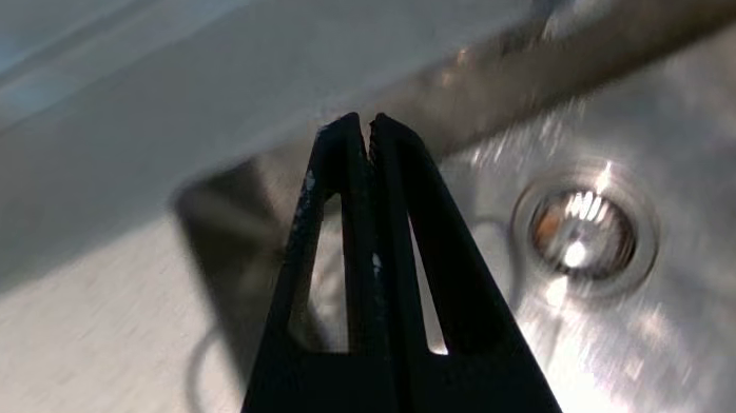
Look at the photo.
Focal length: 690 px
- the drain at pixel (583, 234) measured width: 11.1 cm
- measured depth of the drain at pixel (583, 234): 57.9 cm
